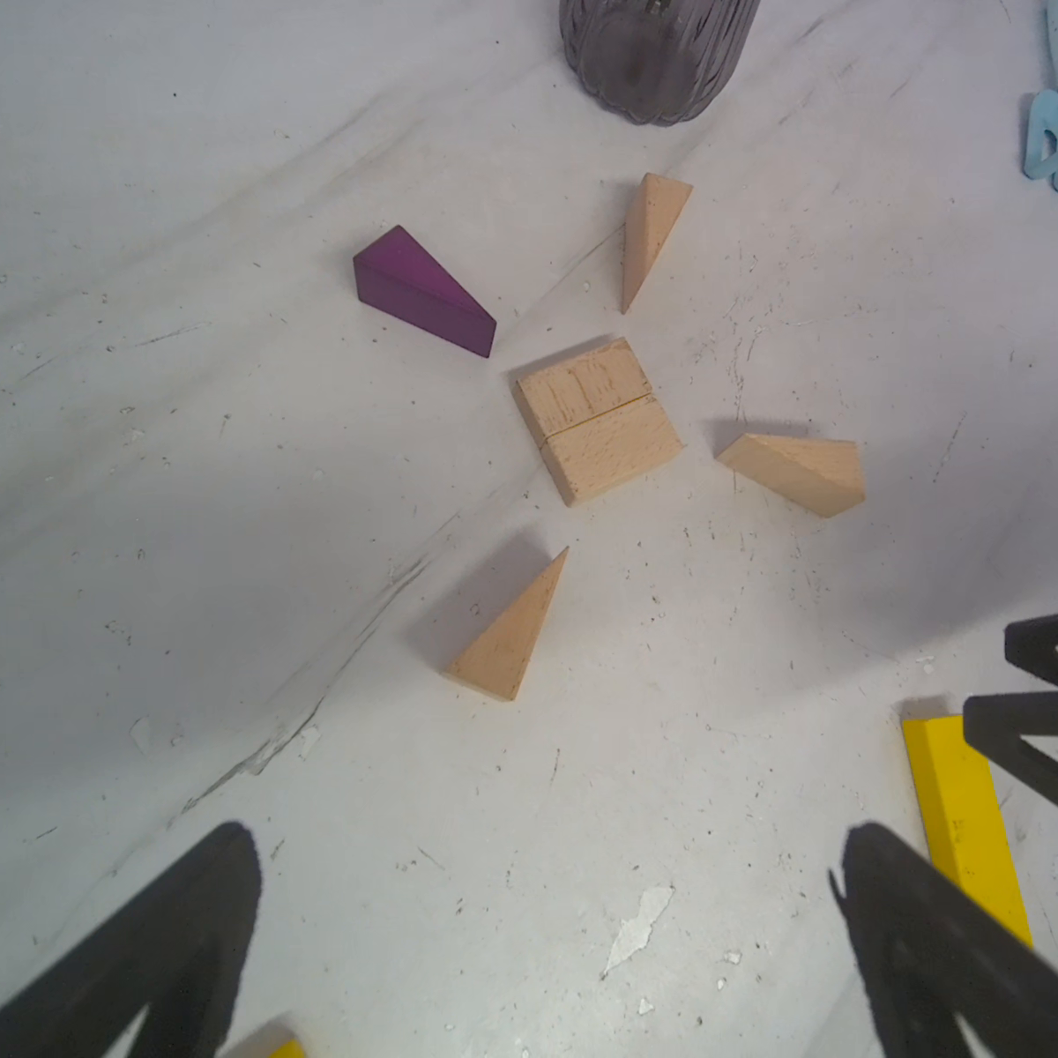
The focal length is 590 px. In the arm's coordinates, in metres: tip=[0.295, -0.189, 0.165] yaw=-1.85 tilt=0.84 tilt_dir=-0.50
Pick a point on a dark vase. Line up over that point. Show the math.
Dark vase: pixel (650, 53)
Going straight down, the gripper lands at: (468, 797)
Offset right in the picture ≈ 0.078 m
Offset up in the picture ≈ 0.354 m
Picture right, in the arm's axes = (cos(yaw), sin(yaw)) = (cos(-1.85), sin(-1.85)) = (-0.276, -0.961)
Picture up, in the arm's axes = (-sin(yaw), cos(yaw)) = (0.961, -0.276)
Move = offset right × picture right + offset up × picture up = 0.078 × (-0.276, -0.961) + 0.354 × (0.961, -0.276) = (0.319, -0.173) m
New position = tip + move = (0.295, -0.189) + (0.319, -0.173) = (0.614, -0.362) m
Distance to move = √(0.319² + (-0.173)²) = 0.363 m
Lined up to begin with (within 0.02 m)? 0.363 ≥ 0.02, so no
